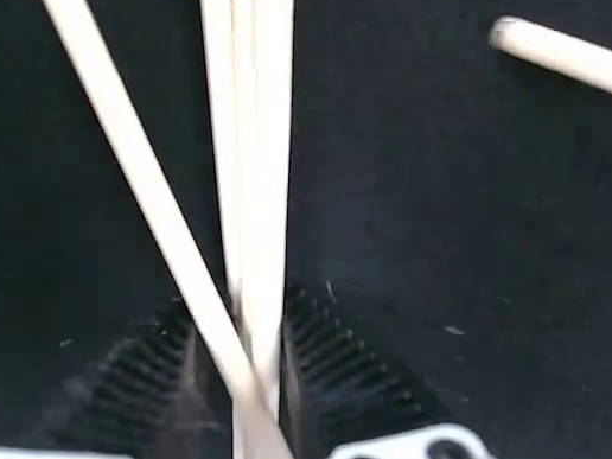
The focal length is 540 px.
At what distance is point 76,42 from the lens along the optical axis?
9.8 cm

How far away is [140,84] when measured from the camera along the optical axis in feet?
0.341

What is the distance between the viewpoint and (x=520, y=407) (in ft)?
0.479

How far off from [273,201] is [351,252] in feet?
0.074

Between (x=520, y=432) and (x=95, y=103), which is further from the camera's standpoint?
(x=520, y=432)

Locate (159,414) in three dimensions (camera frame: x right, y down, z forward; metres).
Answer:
(-0.024, 0.031, 0.090)

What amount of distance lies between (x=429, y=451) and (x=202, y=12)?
83 millimetres

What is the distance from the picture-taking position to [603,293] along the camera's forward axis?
0.130 m

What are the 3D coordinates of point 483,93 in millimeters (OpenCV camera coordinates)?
(35, -27, 107)

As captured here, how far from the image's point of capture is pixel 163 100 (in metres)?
0.105

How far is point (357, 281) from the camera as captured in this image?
0.125 meters

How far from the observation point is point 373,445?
8.0 centimetres

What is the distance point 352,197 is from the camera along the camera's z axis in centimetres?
11.5

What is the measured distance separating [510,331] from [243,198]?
7.3 cm

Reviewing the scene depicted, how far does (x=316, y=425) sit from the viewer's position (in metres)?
0.089

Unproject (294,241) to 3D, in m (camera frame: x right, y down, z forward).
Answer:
(-0.002, 0.003, 0.117)

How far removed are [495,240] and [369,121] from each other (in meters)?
0.040

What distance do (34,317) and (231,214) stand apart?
0.188 ft

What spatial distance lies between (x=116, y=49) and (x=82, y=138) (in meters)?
0.020

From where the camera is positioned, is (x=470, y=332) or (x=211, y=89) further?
(x=470, y=332)
